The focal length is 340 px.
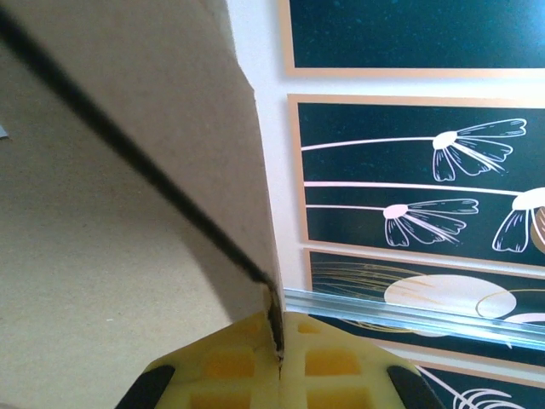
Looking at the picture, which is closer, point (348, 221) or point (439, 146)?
point (439, 146)

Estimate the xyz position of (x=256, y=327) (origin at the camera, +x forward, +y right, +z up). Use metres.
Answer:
(0.081, -0.003, -0.029)

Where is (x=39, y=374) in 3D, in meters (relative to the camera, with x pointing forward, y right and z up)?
(0.129, -0.089, -0.065)

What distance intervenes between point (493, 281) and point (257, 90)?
1.809 ft

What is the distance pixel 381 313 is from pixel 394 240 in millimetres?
304

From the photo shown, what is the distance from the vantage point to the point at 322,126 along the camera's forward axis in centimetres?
39.7

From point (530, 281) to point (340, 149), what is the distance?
1.475 ft

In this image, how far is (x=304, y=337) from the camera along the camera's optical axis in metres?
0.075

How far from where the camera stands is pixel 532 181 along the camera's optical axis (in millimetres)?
401

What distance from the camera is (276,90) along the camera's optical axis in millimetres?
367

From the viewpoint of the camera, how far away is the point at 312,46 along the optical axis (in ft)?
1.047

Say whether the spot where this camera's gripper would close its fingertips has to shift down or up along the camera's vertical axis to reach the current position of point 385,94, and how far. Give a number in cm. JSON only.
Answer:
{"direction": "up", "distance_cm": 15.0}

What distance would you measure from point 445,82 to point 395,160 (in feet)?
0.379

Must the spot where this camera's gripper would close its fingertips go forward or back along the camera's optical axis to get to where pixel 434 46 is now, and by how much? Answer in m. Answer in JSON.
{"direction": "forward", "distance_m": 0.203}

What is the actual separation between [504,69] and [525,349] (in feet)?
2.286

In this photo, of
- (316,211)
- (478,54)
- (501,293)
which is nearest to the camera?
(478,54)

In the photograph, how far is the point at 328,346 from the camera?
0.071 metres

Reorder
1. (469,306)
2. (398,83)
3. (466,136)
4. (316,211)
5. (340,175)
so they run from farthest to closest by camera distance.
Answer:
(469,306) > (316,211) > (340,175) > (466,136) > (398,83)

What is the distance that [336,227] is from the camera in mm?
570

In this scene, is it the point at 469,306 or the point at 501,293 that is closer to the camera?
the point at 501,293

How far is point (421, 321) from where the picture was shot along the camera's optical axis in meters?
0.774

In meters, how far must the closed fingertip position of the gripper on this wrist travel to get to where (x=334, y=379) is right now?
0.035

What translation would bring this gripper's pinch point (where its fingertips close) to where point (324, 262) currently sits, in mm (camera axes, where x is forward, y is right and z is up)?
(593, 109, -81)

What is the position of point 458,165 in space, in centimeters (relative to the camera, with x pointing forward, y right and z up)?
(40.4, 22.7, 4.9)

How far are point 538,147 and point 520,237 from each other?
18.6 centimetres

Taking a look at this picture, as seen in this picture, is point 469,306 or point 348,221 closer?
point 348,221

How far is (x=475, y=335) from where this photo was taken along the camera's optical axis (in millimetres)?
743
